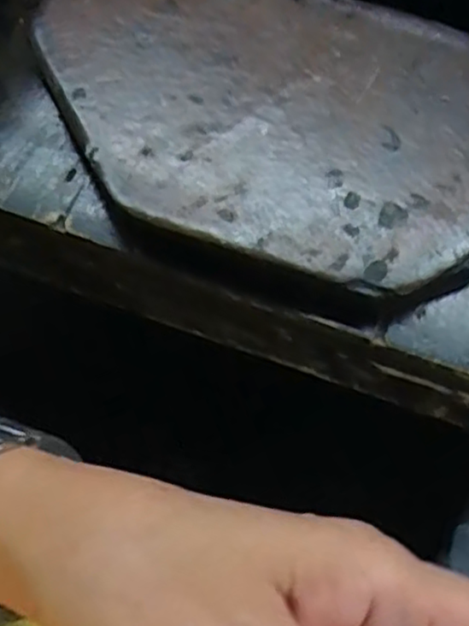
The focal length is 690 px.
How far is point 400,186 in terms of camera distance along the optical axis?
13.09 inches

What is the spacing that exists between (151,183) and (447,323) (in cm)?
16.0

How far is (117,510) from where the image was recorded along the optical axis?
0.540 ft

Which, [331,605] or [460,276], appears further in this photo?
[460,276]

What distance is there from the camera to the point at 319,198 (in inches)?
13.01

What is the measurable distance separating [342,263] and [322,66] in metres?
0.111

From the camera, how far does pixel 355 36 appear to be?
1.195 ft

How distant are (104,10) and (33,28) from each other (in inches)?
1.57

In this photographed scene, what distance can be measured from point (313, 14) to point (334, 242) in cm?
13.7

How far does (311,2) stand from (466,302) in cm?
18.6

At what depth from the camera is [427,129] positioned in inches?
13.49

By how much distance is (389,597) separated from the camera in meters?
0.156

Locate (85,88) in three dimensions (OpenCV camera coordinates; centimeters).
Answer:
(-7.6, -11.5, 35.7)

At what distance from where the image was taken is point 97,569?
6.12 inches

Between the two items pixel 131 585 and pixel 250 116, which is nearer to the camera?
pixel 131 585

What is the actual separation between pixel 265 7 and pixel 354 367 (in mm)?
200

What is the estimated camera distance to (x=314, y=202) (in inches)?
13.00

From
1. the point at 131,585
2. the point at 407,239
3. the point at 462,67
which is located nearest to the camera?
the point at 131,585

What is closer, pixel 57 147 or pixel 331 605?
pixel 331 605

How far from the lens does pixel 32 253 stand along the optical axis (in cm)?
38.9

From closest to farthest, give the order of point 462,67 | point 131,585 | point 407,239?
point 131,585 < point 407,239 < point 462,67

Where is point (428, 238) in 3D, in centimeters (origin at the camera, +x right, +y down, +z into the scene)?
(9.3, -3.6, 32.5)

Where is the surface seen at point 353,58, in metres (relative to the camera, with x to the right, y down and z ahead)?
(0.062, -0.133, 0.358)
